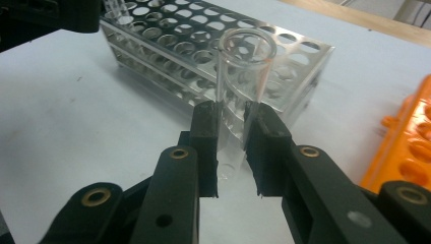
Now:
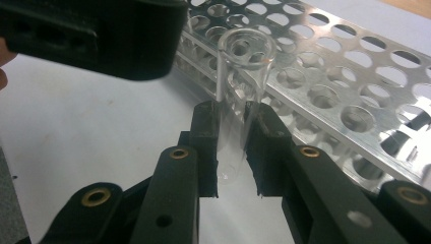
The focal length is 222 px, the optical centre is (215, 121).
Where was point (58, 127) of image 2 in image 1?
[25, 124]
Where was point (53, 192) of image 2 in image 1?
[21, 175]
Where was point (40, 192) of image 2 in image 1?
[9, 176]
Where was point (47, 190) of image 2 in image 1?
[15, 174]
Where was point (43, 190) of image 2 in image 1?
[12, 174]
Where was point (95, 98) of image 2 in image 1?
[58, 98]
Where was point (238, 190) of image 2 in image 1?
hidden
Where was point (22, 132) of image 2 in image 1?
out of view
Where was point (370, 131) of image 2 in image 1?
hidden
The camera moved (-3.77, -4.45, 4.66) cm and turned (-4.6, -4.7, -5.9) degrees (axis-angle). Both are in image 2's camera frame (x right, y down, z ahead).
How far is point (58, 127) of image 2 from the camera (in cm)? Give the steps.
Match in image 1: (25, 124)
Lens distortion: small
Without the rotation = (25, 124) rotated by (4.6, 4.7, 5.9) degrees = (55, 89)
Disparity in y = 89 − 127 = -38 px
Pixels from centre = 89 − 121 = -32 px
Depth = (focal length × move down − pixels from centre × move ahead) / disparity = (222 × (-4.45) − (-32) × 4.66) / (-38) = (-987.9 − (-149.12)) / (-38) = -838.78 / (-38) = 22.1 cm
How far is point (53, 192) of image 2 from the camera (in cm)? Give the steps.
Match in image 1: (21, 175)
Lens distortion: small
Without the rotation = (21, 175) rotated by (4.6, 4.7, 5.9) degrees = (50, 136)
Disparity in y = 136 − 192 = -56 px
Pixels from centre = 136 − 121 = 15 px
Depth = (focal length × move down − pixels from centre × move ahead) / disparity = (222 × (-4.45) − 15 × 4.66) / (-56) = (-987.9 − 69.9) / (-56) = -1057.8 / (-56) = 18.9 cm
